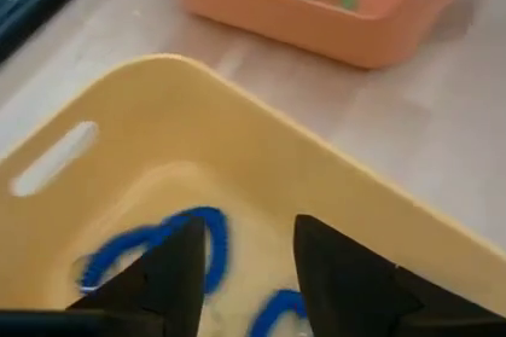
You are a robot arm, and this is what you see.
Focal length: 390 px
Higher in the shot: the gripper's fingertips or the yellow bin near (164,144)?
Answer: the yellow bin near (164,144)
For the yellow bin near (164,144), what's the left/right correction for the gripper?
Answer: left: 33 mm
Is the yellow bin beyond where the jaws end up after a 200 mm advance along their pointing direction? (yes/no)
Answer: no
